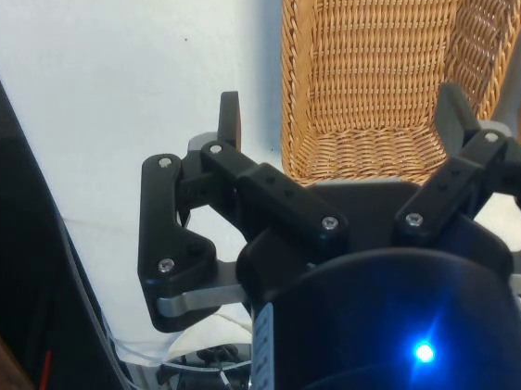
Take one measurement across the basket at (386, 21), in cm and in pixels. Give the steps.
Actual size ~ 19.7 cm
Edges: (282, 64), (506, 64)
Size in pixels = 506 - 282 = 224 px
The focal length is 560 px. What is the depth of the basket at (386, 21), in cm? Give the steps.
Depth = focal length * actual size / size in pixels = 560 * 19.7 / 224 = 49.2 cm
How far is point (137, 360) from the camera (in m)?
0.952
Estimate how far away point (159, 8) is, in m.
0.508
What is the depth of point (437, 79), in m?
0.566
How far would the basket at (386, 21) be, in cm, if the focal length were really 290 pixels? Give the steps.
Depth = focal length * actual size / size in pixels = 290 * 19.7 / 224 = 25.5 cm
